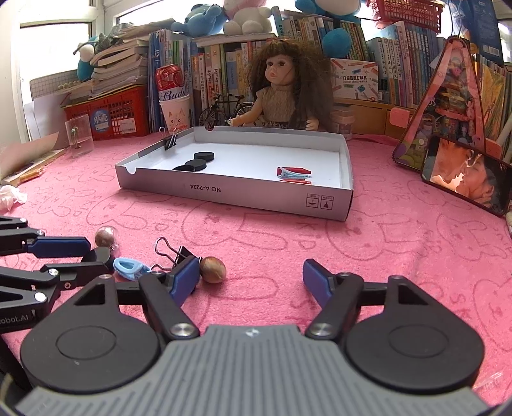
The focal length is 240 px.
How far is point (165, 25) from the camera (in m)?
0.50
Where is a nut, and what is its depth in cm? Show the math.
Pixel: (213, 274)
Opposite edges: (213, 256), (213, 284)
Size in the image = 284 - 256 = 28 px
True size ≈ 2.0 cm
Depth = focal length · true size / size in the image = 240 · 2.0 / 28 = 17.1 cm
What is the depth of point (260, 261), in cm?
18.7
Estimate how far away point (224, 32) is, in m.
0.52
